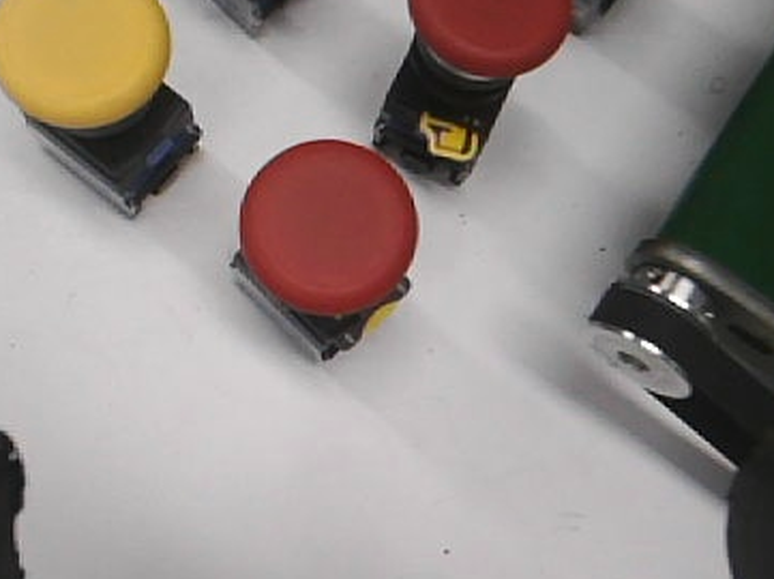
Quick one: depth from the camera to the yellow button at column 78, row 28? Measured from the camera, the yellow button at column 78, row 28 is 22.5 cm away.
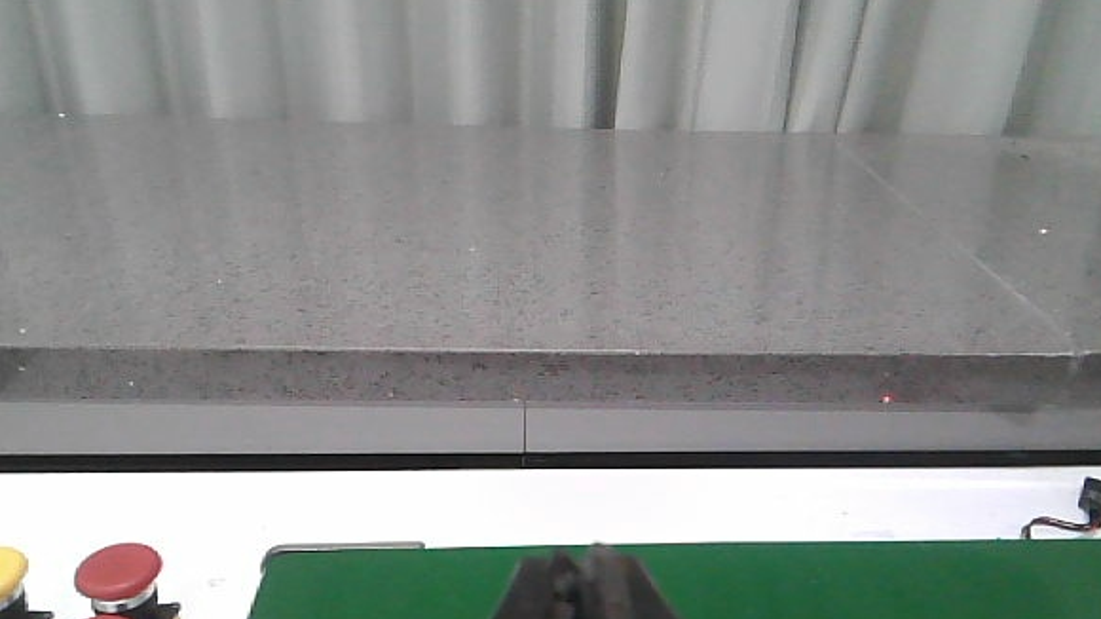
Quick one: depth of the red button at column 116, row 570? Measured from the camera, the red button at column 116, row 570 is 44.4 cm away.
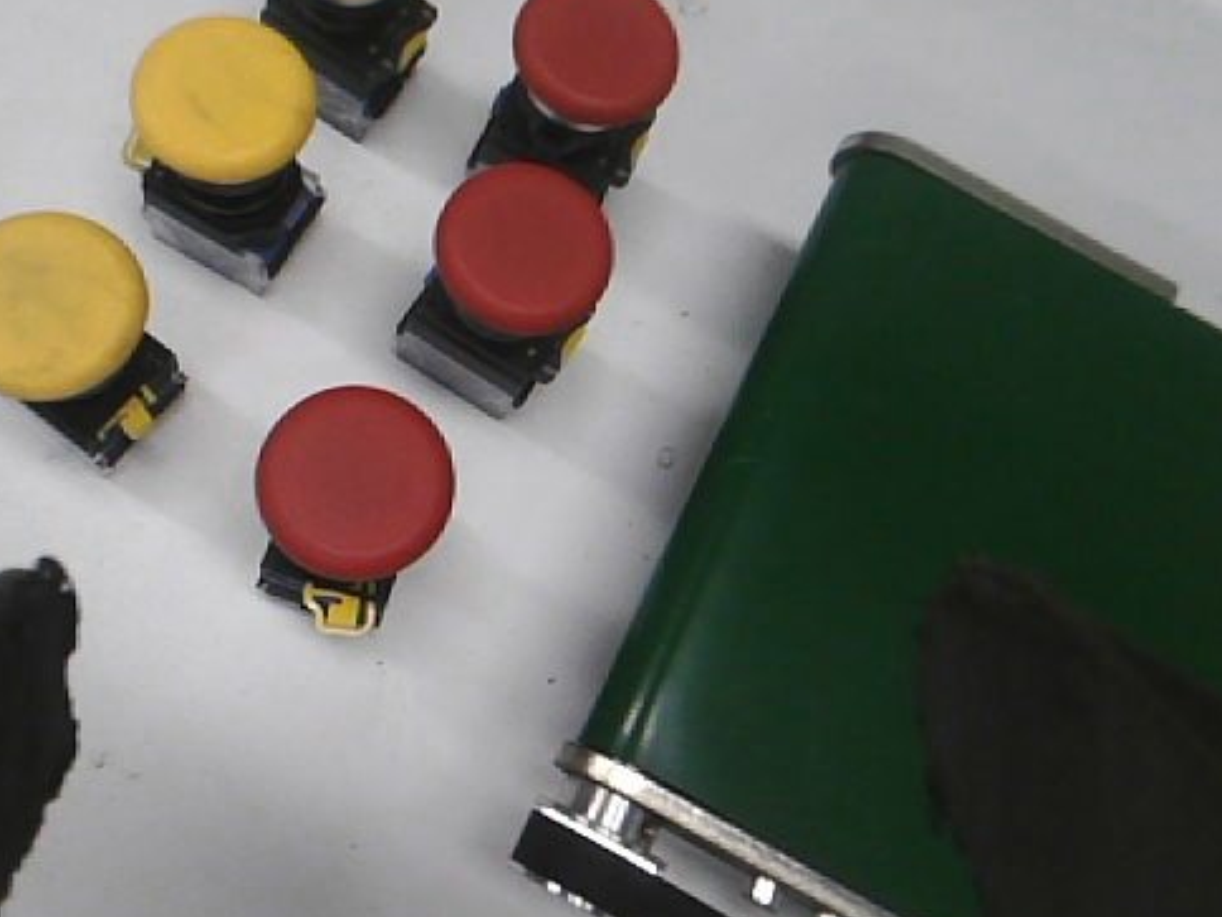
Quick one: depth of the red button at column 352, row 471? Measured from the camera, the red button at column 352, row 471 is 23.7 cm away.
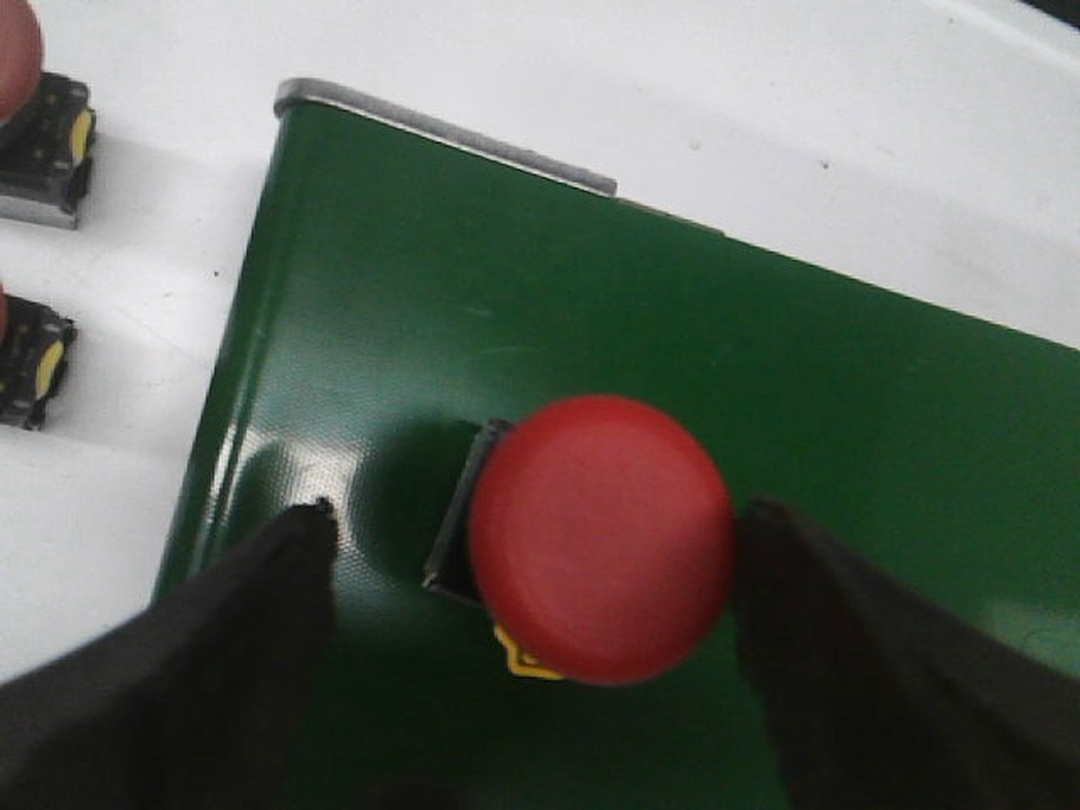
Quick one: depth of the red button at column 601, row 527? Measured from the camera, the red button at column 601, row 527 is 11.7 cm away.
